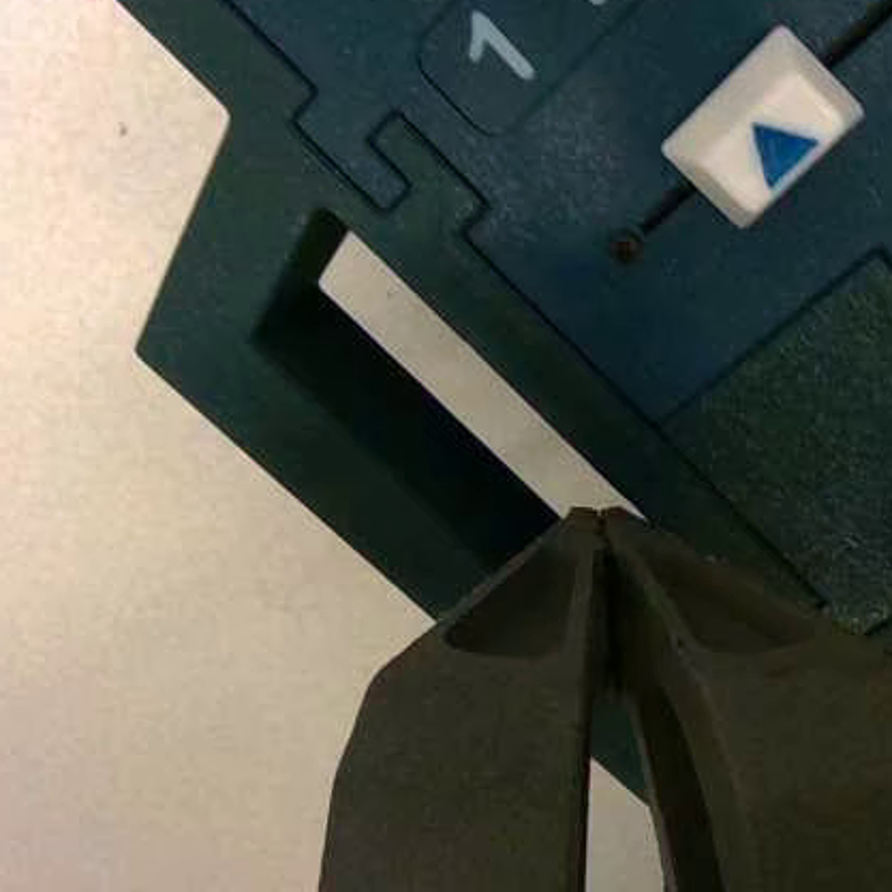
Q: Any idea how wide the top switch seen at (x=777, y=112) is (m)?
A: 0.02 metres or so.
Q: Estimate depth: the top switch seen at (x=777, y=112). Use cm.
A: Maybe 9 centimetres.
